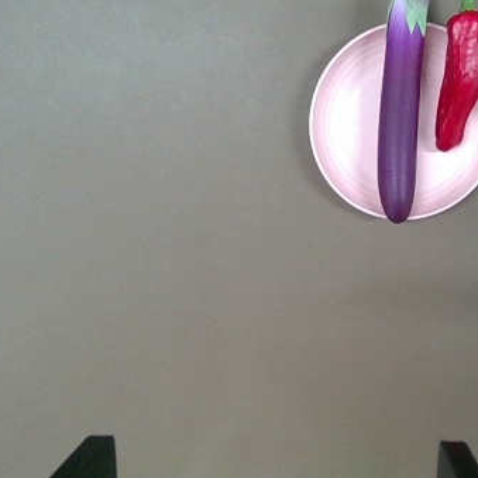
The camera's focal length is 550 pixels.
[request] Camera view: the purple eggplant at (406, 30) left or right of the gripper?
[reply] right
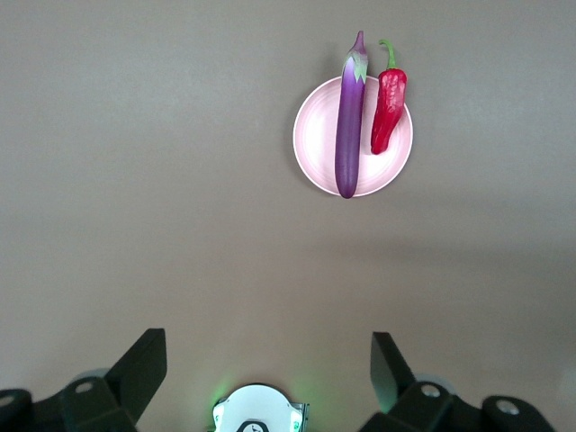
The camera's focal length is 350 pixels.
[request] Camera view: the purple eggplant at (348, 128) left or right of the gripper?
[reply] right
